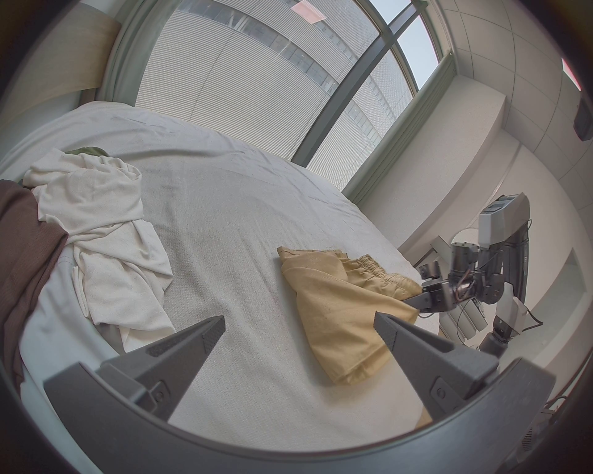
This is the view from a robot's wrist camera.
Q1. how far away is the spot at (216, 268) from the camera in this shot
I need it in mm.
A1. ~210 millimeters.

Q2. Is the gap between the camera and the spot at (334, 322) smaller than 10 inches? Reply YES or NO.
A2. YES.

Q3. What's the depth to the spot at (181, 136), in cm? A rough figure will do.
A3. ~47 centimeters.

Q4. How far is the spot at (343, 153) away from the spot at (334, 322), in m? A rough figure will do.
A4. ~1.72 meters.

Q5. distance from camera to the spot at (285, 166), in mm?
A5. ~967 millimeters.

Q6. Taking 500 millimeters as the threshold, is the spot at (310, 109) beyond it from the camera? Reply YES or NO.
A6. YES.

